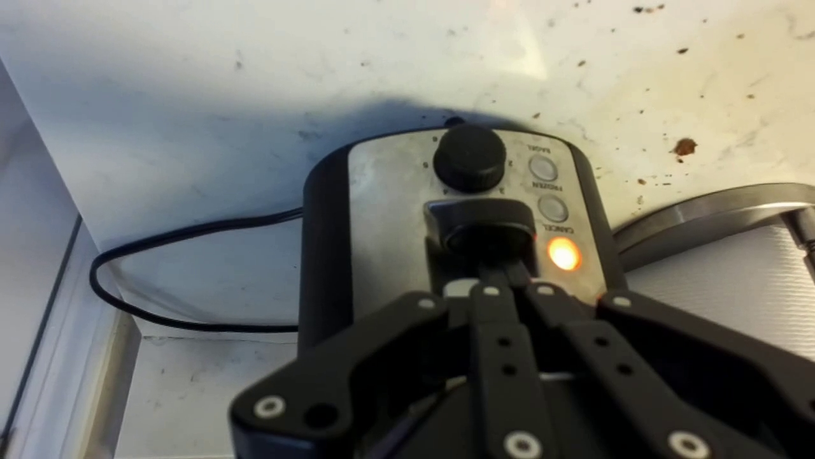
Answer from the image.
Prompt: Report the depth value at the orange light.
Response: 0.181 m.

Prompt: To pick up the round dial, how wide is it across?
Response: 0.028 m.

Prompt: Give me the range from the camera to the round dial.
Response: 0.181 m.

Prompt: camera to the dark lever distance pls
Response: 0.169 m.

